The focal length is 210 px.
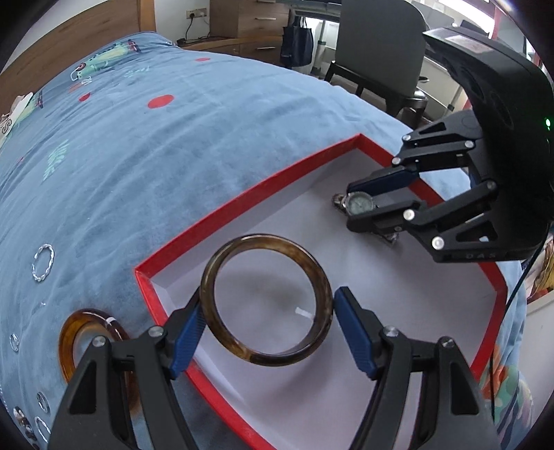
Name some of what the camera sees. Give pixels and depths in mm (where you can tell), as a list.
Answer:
- twisted silver hoop (43,262)
- flat amber ring-shaped bangle (67,341)
- shallow rectangular box (242,197): 121 mm

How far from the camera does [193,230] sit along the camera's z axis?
11.0cm

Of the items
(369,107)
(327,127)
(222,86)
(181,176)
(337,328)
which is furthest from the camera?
(369,107)

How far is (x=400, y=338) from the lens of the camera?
0.066 meters

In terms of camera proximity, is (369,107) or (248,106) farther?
(369,107)

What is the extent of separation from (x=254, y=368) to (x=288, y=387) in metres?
0.024

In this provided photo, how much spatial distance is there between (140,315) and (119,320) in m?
0.017

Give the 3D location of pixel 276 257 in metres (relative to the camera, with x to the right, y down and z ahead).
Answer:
(0.001, 0.016, 0.141)

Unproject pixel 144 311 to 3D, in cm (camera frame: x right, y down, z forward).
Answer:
(-8.2, 4.9, 11.0)

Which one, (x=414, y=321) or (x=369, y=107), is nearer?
(x=414, y=321)

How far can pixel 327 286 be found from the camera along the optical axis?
0.121 meters

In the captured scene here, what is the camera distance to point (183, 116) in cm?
21.9

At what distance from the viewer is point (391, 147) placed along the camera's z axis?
21.2cm

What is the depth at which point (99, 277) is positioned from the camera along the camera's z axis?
0.373 feet

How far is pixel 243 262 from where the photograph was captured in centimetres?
13.7

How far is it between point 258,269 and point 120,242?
0.108 meters

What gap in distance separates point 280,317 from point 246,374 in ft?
0.137

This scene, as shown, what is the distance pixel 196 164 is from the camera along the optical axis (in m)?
0.176
